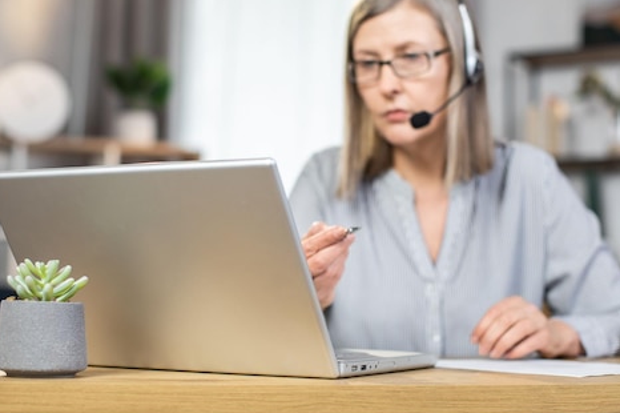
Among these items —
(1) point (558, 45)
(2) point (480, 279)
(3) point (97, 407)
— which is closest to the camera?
(3) point (97, 407)

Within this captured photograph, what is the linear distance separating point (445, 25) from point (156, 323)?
2.62ft

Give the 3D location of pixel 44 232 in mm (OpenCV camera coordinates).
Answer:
(-266, 26, 1057)

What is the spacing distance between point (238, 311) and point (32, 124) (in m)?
3.63

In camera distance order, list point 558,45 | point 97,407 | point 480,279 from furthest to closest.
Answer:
point 558,45 → point 480,279 → point 97,407

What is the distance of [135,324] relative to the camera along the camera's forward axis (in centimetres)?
105

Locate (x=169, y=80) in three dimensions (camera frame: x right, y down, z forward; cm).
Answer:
(-62, -56, 467)

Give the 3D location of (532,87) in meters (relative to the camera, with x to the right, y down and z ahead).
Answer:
(0.94, -0.50, 4.42)

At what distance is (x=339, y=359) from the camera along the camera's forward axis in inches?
39.7

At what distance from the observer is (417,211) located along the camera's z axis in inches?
65.4

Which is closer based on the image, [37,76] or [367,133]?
[367,133]

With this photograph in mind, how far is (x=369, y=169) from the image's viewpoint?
1700mm

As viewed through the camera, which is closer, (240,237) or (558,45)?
(240,237)

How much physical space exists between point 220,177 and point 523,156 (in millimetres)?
859

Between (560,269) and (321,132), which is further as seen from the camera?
(321,132)

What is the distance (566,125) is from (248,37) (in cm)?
159

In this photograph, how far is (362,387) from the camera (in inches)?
36.2

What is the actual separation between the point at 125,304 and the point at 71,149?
3.57 m

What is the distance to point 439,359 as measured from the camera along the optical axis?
1371mm

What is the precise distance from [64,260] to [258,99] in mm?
3872

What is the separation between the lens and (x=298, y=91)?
4.81 metres

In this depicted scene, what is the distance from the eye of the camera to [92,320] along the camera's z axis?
108 centimetres

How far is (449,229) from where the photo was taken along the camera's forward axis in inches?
63.1
